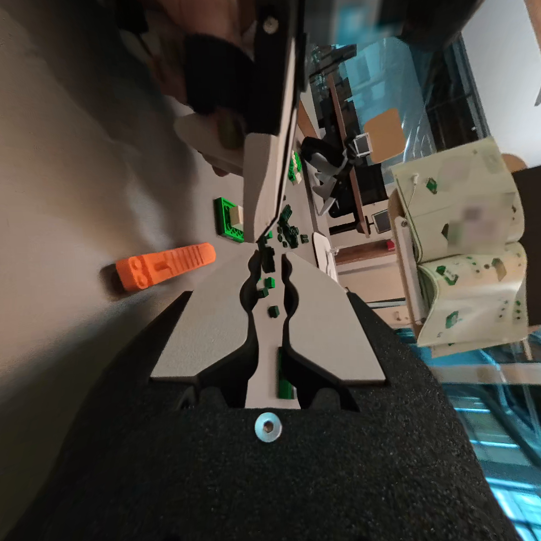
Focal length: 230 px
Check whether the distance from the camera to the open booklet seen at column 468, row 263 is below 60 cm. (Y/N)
Y

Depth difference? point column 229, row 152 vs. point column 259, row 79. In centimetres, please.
2.4 cm

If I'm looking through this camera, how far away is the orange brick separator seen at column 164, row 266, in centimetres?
11.6 cm

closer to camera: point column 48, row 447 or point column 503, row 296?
point column 48, row 447

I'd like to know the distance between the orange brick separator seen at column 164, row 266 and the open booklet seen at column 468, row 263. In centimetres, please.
48.3 cm

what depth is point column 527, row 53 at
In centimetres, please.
280.4 cm

